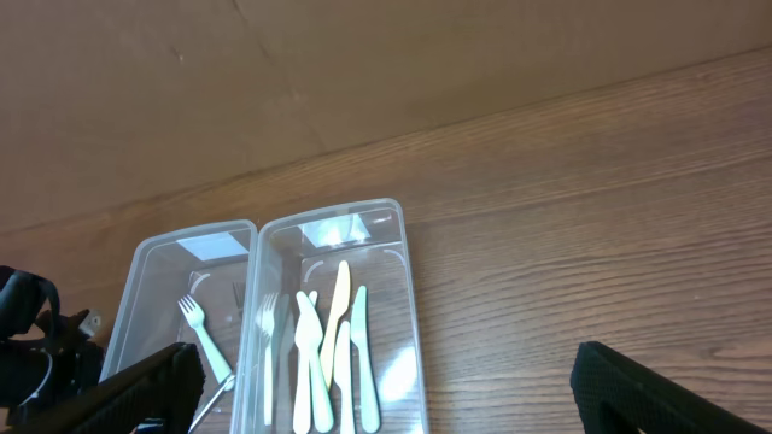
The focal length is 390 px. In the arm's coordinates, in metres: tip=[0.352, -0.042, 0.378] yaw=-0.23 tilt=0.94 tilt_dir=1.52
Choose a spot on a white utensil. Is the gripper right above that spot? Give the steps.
White utensil: pixel (368, 399)
Spot straight below the gripper: (469, 410)
Offset right in the picture ≈ -0.113 m
Offset up in the picture ≈ 0.012 m
Picture right, in the arm's axes = (cos(yaw), sin(yaw)) = (cos(-0.23), sin(-0.23)) = (0.974, -0.228)
Picture up, in the arm's axes = (-sin(yaw), cos(yaw)) = (0.228, 0.974)
Move = offset right × picture right + offset up × picture up = -0.113 × (0.974, -0.228) + 0.012 × (0.228, 0.974) = (-0.107, 0.037) m
Goal = tip + move = (0.352, -0.042) + (-0.107, 0.037) = (0.245, -0.005) m
Length of the move = √((-0.107)² + 0.037²) = 0.113 m
Lined up (within 0.02 m)? 0.113 ≥ 0.02, so no
